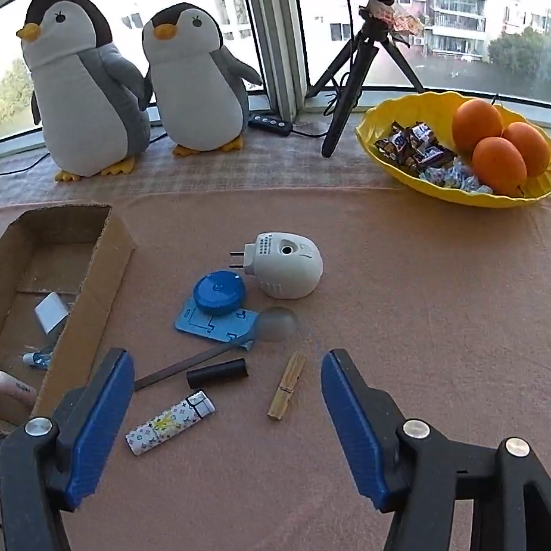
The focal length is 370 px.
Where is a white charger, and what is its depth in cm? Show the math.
Pixel: (285, 263)
Opposite edges: (244, 249), (319, 279)
Size in pixels = sqrt((319 - 244)^2 + (279 - 249)^2) = 81 px
Actual size: about 7.3 cm
Depth = focal length * actual size / size in pixels = 370 * 7.3 / 81 = 33.3 cm
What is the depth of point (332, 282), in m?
0.345
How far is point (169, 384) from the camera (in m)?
0.317
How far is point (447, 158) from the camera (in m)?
0.389
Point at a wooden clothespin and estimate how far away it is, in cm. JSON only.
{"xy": [282, 398], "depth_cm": 27.9}
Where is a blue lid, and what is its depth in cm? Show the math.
Pixel: (219, 293)
Opposite edges: (195, 302), (243, 284)
Size in pixels = sqrt((243 - 195)^2 + (302 - 284)^2) = 51 px
Actual size: about 4.8 cm
Depth = focal length * actual size / size in pixels = 370 * 4.8 / 51 = 34.8 cm
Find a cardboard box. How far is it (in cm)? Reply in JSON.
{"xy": [74, 252], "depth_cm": 44.2}
